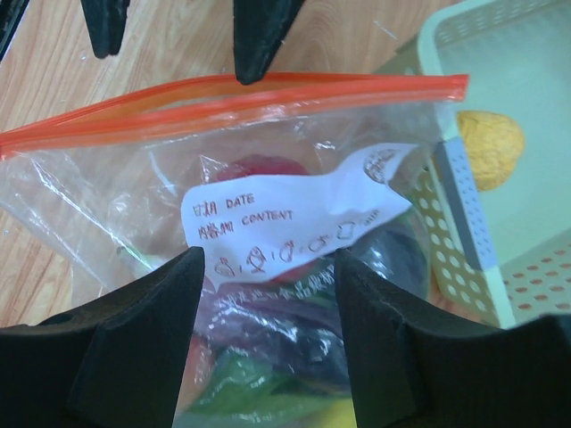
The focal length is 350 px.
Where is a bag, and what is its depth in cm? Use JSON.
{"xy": [280, 171], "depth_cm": 16.4}
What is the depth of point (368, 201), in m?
0.174
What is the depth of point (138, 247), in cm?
23.2
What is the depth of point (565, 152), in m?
0.306
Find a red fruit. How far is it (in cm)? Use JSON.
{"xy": [254, 164], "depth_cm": 16.2}
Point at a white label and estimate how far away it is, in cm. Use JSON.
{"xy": [260, 226], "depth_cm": 16.3}
